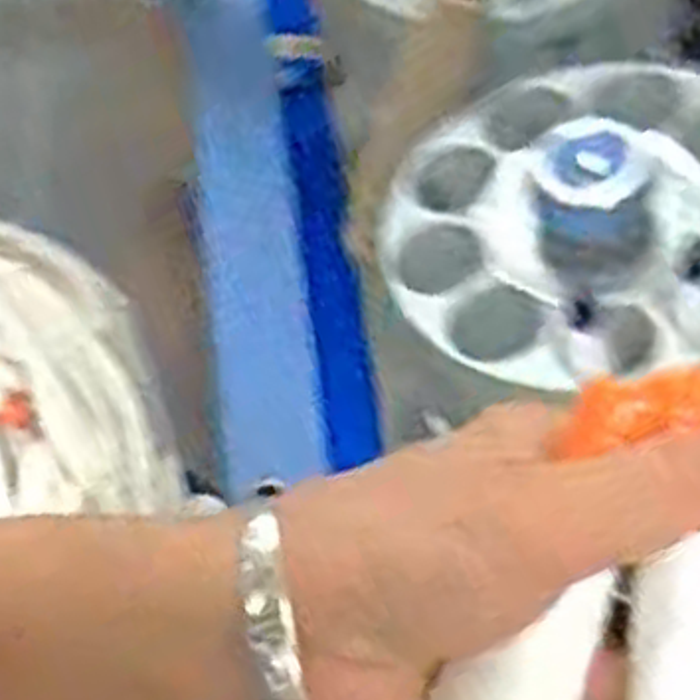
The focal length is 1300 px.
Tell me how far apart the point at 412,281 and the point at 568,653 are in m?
0.569

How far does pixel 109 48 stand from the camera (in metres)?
2.060

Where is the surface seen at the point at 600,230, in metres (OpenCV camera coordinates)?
(0.142, -0.067, 0.792)

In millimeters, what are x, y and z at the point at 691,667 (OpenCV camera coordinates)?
(74, 69, 289)

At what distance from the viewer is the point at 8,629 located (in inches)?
11.72

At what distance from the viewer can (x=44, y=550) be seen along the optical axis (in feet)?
0.965

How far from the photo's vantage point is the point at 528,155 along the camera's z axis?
0.838 metres

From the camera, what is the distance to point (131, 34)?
2.039 metres

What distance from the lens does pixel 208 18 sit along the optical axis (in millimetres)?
1905

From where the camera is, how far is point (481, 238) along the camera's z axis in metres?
0.828

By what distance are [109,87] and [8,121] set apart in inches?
7.16

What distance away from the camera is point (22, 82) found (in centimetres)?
208.4

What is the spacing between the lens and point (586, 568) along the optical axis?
284 mm

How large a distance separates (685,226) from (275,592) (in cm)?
56.7

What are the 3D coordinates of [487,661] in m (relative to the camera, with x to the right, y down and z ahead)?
(0.030, 0.069, 0.288)

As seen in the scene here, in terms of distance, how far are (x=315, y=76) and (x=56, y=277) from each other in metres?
0.827
